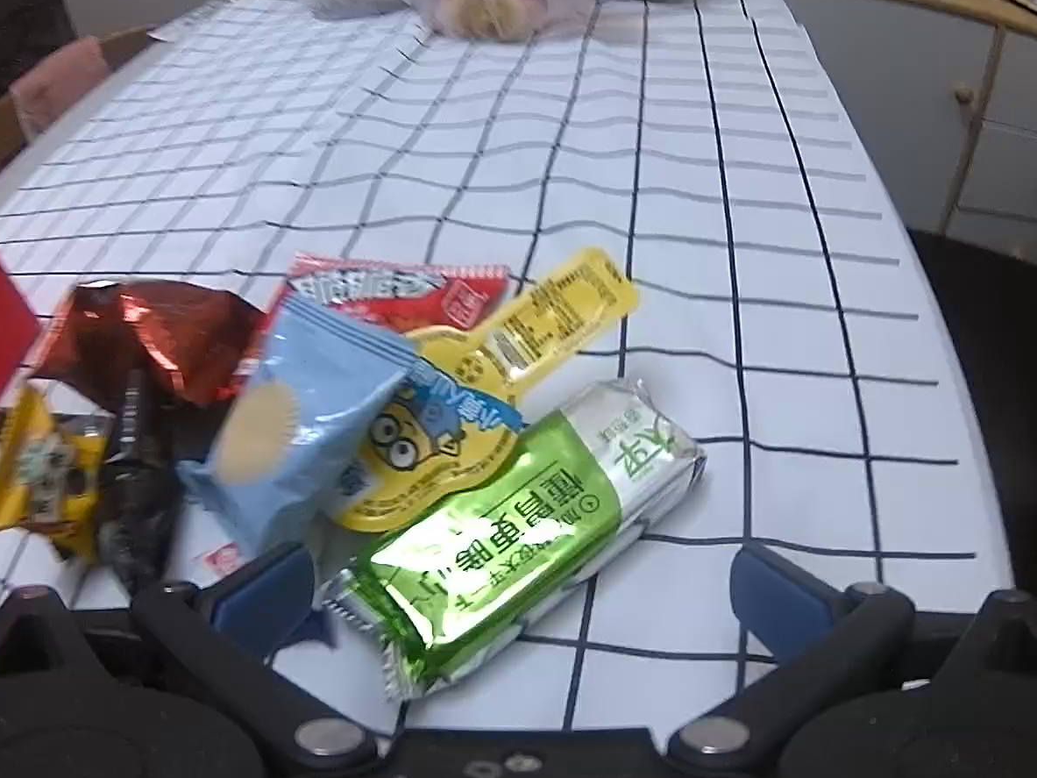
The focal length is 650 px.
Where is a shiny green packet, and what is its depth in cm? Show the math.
Position in the image: (449, 588)
Endpoints: (482, 485), (564, 597)
Span in pixels = sqrt((564 - 482)**2 + (597 - 485)**2) = 139 px
True span ~ 4.1 cm
Depth = focal length * true span / span in pixels = 650 * 4.1 / 139 = 19.2 cm
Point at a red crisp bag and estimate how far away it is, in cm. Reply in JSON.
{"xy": [395, 296], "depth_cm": 24.6}
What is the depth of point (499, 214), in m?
0.318
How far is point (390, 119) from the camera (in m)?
0.401
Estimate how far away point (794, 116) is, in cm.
37.1
